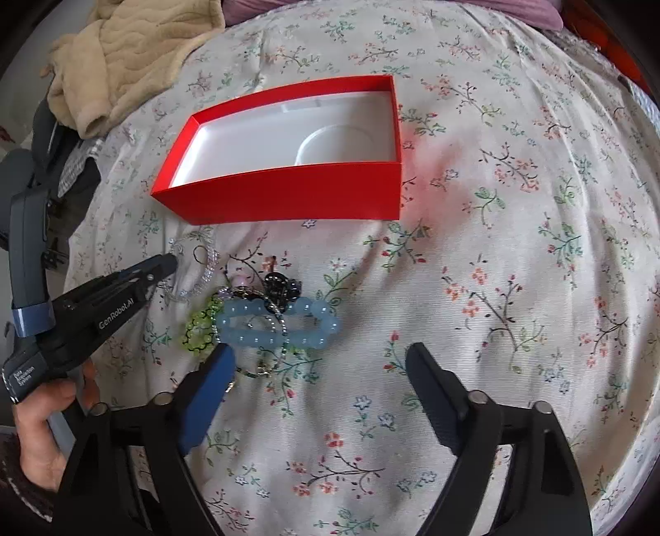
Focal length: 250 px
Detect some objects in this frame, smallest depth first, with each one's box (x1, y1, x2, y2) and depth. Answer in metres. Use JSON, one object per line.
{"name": "red box", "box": [151, 75, 401, 225], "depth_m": 0.151}
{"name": "light blue bead bracelet", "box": [215, 297, 341, 349], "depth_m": 0.154}
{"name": "green bead bracelet", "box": [181, 295, 224, 356], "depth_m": 0.177}

